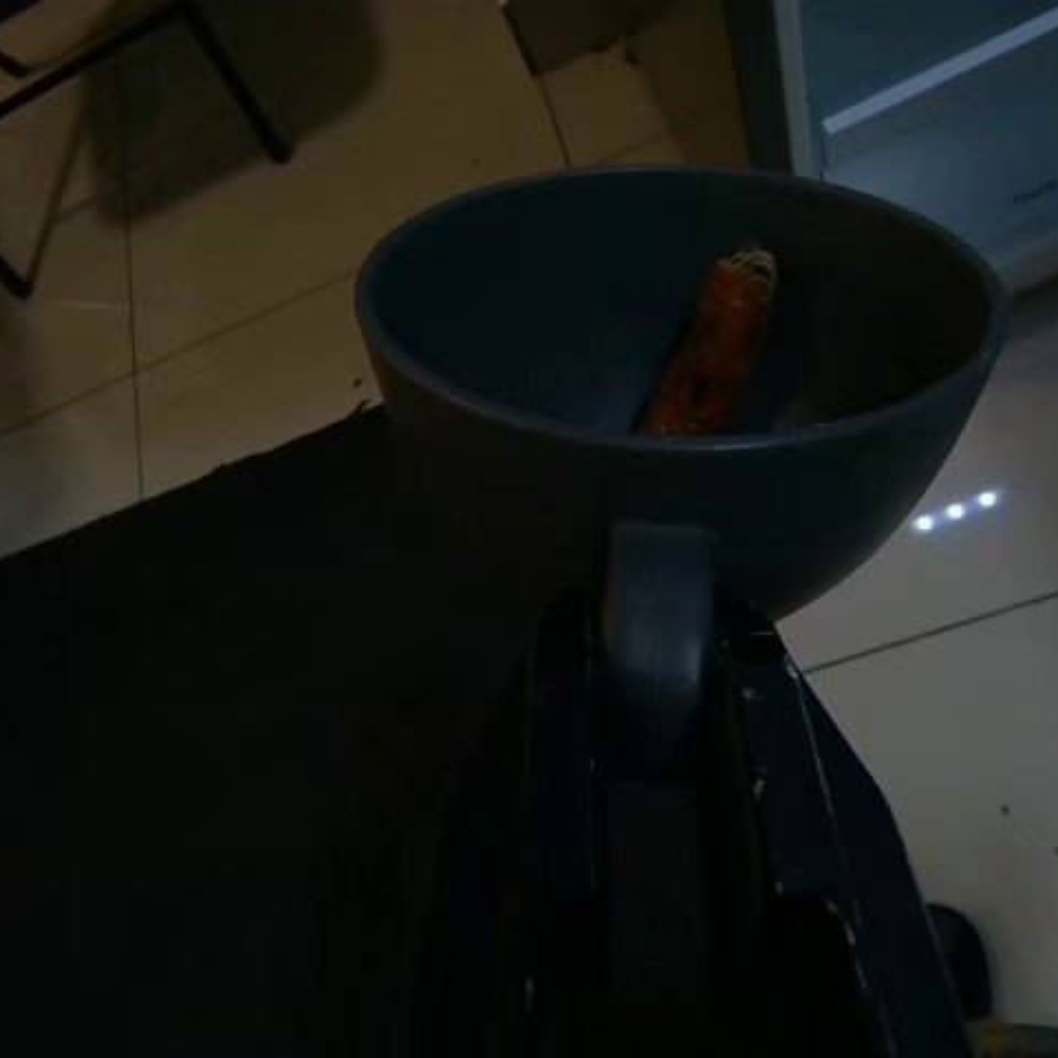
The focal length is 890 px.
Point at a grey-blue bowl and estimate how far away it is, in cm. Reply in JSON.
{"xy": [547, 331], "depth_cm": 17.3}
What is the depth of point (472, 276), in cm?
15.8
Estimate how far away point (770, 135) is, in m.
0.44
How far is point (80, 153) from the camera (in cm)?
110.7
